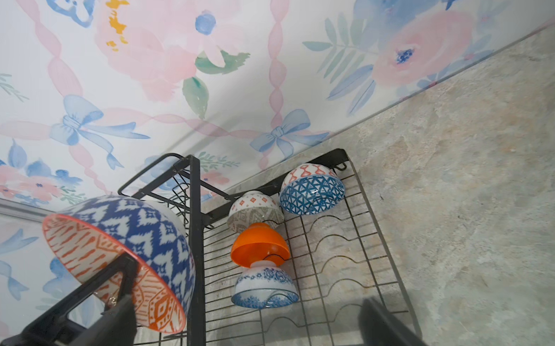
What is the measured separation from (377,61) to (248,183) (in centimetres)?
38.2

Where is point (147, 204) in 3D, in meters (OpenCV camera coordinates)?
(-0.094, 0.021, 0.159)

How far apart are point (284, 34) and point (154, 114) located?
27.3cm

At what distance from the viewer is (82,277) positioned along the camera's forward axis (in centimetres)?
17.9

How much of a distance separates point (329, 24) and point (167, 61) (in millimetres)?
254

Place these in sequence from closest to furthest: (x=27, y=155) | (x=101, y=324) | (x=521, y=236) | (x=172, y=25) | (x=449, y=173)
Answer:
(x=101, y=324) < (x=172, y=25) < (x=521, y=236) < (x=449, y=173) < (x=27, y=155)

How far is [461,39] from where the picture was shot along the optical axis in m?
0.430

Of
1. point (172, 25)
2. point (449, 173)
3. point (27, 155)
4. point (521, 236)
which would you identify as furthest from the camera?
point (27, 155)

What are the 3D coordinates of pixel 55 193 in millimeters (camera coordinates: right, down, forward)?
(-600, 52, 566)

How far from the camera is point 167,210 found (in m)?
0.172

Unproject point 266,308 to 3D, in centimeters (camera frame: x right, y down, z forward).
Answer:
(-2.5, 25.3, 46.5)

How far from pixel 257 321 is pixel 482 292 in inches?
14.00

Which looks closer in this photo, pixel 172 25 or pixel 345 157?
pixel 172 25

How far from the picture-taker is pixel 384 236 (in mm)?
422

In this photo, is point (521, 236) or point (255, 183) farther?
point (255, 183)

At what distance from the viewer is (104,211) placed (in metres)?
0.131

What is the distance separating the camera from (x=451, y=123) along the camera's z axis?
0.439m

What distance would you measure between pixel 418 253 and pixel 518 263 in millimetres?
102

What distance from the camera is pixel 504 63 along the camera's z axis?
0.437m

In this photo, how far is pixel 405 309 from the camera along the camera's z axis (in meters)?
0.367

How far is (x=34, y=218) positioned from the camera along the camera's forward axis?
59.2 cm

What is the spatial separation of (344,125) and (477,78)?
219 millimetres

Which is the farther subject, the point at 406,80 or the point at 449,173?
the point at 406,80
